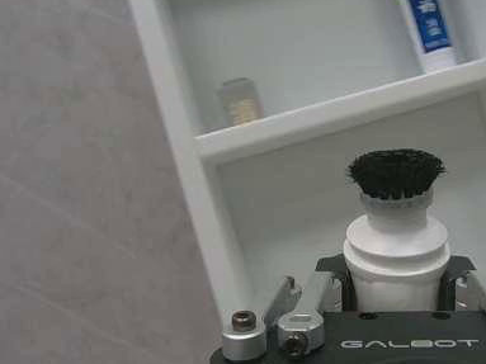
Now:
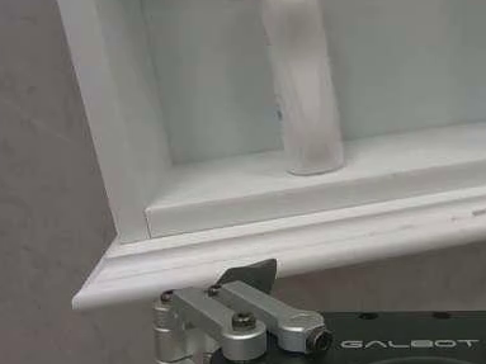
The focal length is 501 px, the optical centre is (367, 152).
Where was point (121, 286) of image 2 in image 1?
out of view
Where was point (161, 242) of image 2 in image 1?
out of view
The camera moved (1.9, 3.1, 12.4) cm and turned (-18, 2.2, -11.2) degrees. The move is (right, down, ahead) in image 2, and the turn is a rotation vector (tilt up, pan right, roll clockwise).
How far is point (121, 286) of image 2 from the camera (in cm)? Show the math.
In image 1: out of view, so can't triangulate
Estimated depth ~ 26.0 cm
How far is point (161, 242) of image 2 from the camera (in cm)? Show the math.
In image 1: out of view, so can't triangulate
Estimated depth ~ 27.9 cm
